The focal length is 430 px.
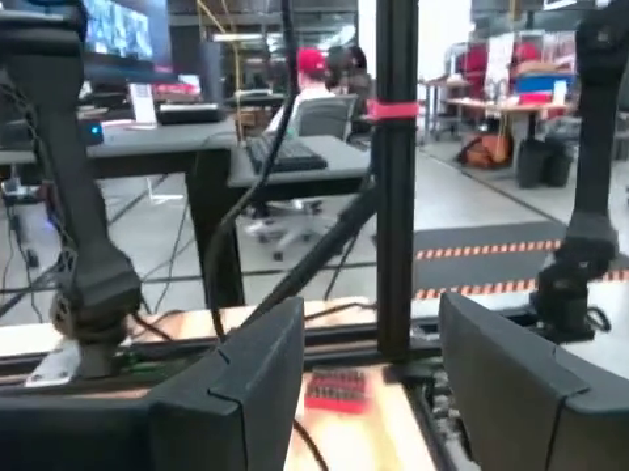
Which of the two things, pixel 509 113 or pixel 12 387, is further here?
pixel 509 113

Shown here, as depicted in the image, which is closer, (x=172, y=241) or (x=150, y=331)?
(x=150, y=331)

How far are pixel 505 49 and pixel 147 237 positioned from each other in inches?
160.10

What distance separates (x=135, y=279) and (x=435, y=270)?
2.095 meters

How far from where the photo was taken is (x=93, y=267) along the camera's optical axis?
0.484 m

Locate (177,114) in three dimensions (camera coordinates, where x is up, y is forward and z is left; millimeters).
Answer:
(321, 1148, 361)

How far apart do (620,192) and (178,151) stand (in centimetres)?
414.1

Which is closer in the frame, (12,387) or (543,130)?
(12,387)

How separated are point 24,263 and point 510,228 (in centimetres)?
331.5

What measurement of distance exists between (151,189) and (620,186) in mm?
4303

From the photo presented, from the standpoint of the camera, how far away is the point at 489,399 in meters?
0.080

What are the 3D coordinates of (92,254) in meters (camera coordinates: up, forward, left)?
(-0.021, 0.483, 0.245)

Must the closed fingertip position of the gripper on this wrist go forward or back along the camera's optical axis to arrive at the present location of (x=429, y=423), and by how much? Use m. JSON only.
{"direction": "forward", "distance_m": 0.341}

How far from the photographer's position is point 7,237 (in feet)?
10.072

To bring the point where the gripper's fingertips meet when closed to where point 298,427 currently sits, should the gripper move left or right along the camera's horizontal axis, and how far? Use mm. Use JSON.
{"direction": "left", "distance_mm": 34}

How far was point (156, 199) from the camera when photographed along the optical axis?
380.0 cm

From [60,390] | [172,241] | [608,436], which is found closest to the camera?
[608,436]

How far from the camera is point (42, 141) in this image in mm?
434

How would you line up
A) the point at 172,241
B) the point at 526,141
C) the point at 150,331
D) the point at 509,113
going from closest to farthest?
1. the point at 150,331
2. the point at 172,241
3. the point at 526,141
4. the point at 509,113

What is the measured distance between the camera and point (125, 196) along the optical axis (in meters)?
3.844

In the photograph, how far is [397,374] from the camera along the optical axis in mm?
516

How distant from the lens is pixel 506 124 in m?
4.189

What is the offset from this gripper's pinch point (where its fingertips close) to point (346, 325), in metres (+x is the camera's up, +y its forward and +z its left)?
(-0.108, 0.493, -0.030)

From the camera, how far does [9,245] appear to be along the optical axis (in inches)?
118.23

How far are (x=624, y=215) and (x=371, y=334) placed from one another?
11.292ft

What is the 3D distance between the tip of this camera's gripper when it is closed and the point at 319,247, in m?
0.386

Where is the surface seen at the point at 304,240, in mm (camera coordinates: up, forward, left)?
(-32, 2929, 63)
